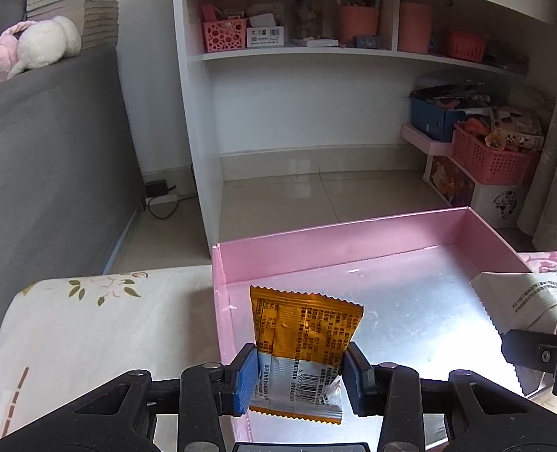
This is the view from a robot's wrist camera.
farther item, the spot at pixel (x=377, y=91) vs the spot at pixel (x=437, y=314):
The spot at pixel (x=377, y=91).
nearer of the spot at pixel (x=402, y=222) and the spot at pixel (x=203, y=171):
The spot at pixel (x=402, y=222).
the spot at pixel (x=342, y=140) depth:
111 cm.
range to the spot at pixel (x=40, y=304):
28 cm.
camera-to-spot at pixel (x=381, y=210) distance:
97 cm.
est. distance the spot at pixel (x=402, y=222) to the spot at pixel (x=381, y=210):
70 cm.
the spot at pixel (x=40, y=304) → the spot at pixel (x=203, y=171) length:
48 cm.
